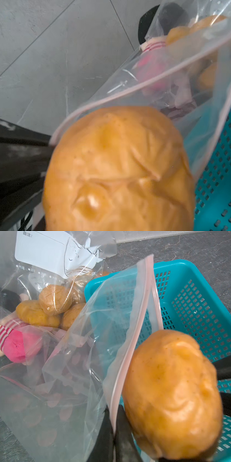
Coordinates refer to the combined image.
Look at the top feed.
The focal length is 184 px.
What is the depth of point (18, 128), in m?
0.10
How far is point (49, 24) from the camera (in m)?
0.42
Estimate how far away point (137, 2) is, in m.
0.51
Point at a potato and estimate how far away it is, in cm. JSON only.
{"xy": [117, 192], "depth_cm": 5.5}
